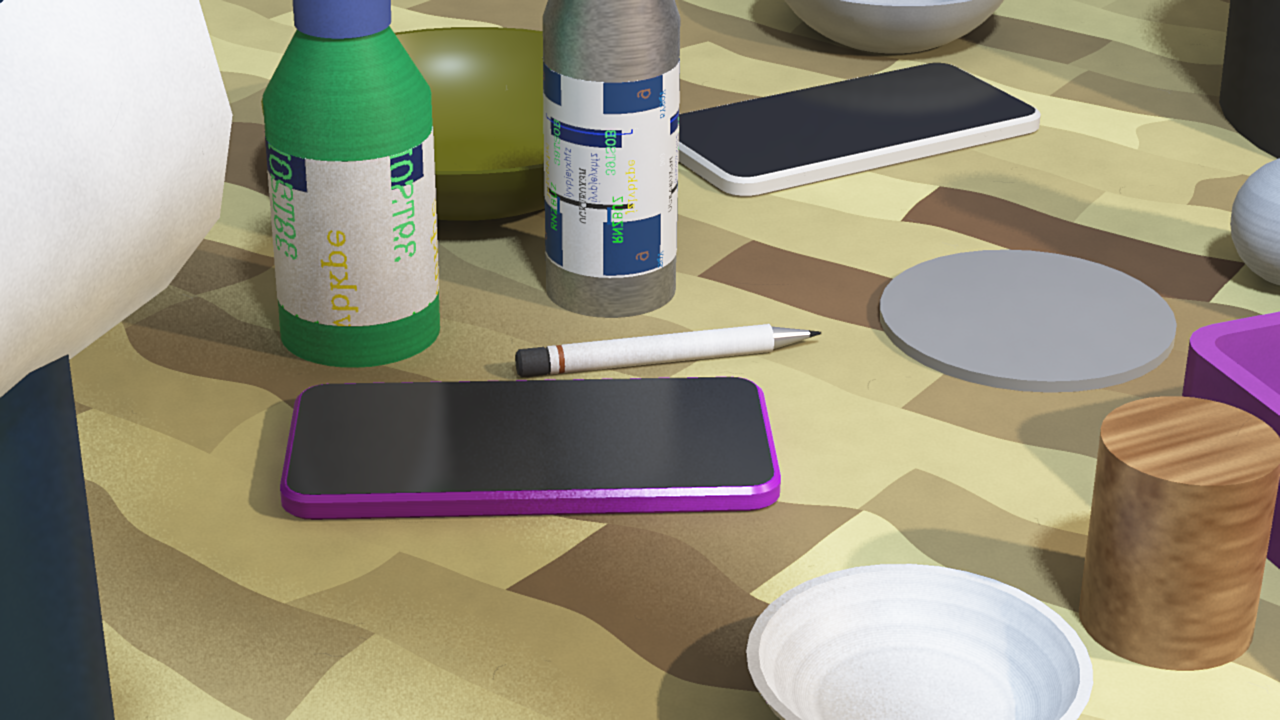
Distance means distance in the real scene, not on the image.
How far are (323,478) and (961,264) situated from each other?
0.255 m

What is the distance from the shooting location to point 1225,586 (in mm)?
561

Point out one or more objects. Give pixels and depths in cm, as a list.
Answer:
- coaster (1027, 320): 73.9 cm
- phone (529, 448): 65.3 cm

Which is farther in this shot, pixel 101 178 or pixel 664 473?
pixel 664 473

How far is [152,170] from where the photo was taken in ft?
1.172

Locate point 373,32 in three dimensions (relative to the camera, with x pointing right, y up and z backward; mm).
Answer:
(-81, 100, -678)

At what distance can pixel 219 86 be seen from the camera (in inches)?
14.71

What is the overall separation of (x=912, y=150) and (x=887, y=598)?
32.2 cm

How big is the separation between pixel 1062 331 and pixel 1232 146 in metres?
0.196

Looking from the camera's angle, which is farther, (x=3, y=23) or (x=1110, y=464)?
(x=1110, y=464)

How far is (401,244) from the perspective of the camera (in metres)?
0.701

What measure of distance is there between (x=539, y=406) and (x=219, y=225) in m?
0.193

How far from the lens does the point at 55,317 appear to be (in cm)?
34.5

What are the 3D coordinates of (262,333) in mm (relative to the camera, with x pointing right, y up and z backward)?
(-125, 9, -735)

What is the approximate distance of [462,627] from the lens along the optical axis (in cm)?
58.7

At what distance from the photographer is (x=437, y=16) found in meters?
1.014

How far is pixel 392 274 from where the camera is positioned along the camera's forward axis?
0.703 meters

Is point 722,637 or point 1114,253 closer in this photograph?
point 722,637
